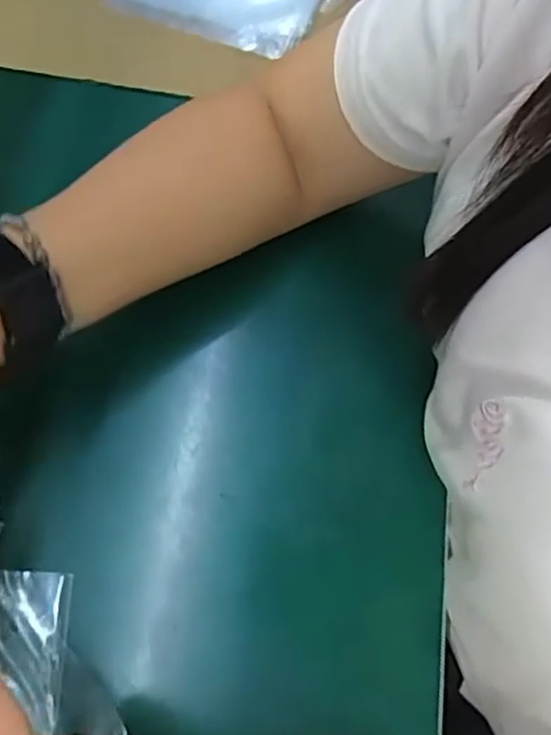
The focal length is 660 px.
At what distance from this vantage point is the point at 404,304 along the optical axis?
381mm

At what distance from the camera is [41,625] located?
0.31 m

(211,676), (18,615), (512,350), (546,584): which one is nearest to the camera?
(546,584)

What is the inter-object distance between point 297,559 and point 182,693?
9.0 centimetres

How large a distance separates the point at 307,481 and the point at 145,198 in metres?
0.19

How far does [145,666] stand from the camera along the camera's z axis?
367 mm

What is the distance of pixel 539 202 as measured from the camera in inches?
8.62

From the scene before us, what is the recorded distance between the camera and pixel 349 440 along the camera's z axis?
398 millimetres

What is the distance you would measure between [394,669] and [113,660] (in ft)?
0.48

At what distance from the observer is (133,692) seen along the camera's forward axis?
36.3 cm

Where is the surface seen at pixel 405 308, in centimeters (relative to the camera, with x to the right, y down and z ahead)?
(7.3, -3.5, 38.2)

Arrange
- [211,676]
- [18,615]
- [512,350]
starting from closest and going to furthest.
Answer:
[512,350]
[18,615]
[211,676]

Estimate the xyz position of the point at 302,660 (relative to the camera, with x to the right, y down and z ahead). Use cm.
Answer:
(1.3, 15.2, 37.4)

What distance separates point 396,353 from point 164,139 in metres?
0.18

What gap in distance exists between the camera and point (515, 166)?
8.81 inches

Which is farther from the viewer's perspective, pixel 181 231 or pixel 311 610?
pixel 311 610

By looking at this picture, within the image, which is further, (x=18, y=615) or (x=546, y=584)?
(x=18, y=615)

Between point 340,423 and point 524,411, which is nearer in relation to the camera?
point 524,411

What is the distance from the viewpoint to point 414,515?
395mm

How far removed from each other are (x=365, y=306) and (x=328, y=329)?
0.03 metres

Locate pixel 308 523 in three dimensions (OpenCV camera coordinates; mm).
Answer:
(18, 87, 396)

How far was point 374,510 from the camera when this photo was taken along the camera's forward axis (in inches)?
15.60
